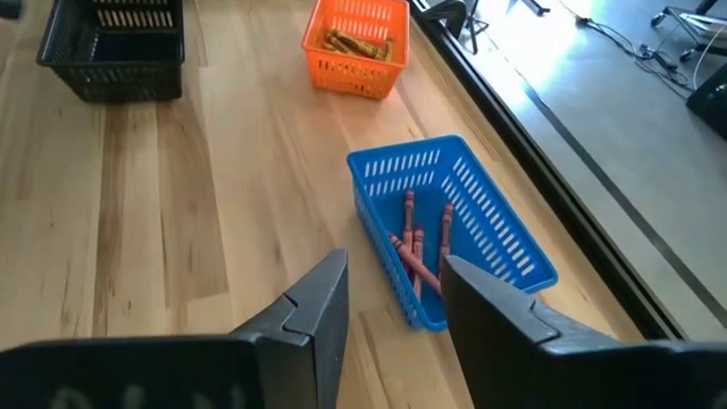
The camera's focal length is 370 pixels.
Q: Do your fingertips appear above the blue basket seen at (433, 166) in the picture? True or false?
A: false
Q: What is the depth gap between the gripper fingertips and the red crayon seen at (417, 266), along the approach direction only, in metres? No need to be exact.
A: approx. 0.17 metres
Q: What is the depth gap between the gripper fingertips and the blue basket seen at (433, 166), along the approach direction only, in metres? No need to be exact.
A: approx. 0.24 metres
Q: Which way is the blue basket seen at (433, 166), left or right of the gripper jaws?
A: right
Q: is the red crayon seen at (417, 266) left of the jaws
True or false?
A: false
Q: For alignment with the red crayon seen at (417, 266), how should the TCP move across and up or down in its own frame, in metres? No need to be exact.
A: right by 0.03 metres, down by 0.10 metres
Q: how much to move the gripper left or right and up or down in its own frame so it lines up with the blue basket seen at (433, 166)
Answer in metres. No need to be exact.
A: right by 0.05 metres, down by 0.03 metres
